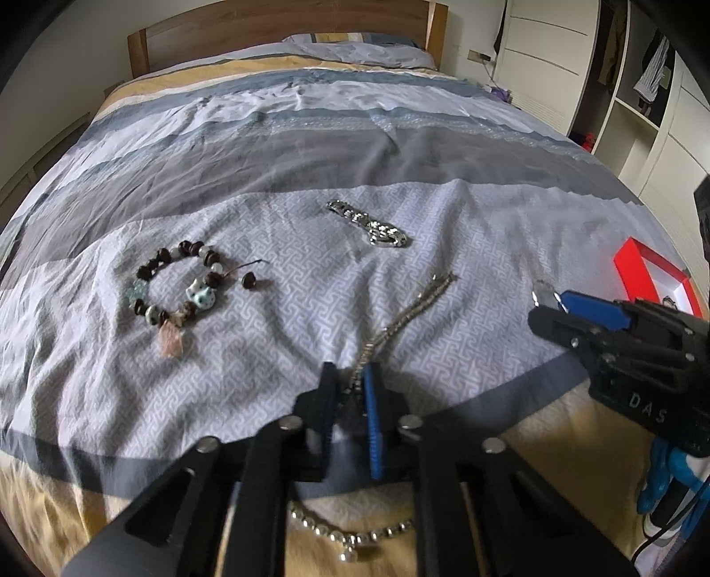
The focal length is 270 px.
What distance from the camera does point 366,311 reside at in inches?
5.50

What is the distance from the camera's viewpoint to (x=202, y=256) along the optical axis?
0.152 meters

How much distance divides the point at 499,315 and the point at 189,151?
361 mm

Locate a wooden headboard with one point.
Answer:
[283,30]

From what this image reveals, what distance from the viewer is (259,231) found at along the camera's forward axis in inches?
6.72

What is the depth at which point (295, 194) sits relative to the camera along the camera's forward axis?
0.649 ft

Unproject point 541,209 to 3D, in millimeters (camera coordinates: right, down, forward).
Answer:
(197, -93, 222)

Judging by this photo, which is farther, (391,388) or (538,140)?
(538,140)

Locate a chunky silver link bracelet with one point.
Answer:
[370, 224]

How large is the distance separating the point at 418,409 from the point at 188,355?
113 mm

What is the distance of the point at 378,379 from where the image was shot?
0.106 meters

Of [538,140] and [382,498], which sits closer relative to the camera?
[382,498]

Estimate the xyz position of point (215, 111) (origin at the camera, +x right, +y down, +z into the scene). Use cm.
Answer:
(-25.2, -34.7, 37.0)

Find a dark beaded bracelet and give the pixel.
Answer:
(177,283)

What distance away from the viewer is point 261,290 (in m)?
0.143

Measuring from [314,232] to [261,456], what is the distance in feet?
0.461

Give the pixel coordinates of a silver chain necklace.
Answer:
(408, 318)

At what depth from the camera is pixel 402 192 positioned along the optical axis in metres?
0.210

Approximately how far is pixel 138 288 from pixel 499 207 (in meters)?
0.293

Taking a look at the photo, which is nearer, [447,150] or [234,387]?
[234,387]

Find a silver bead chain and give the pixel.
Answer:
(350, 538)

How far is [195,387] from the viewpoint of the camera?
10.8 cm
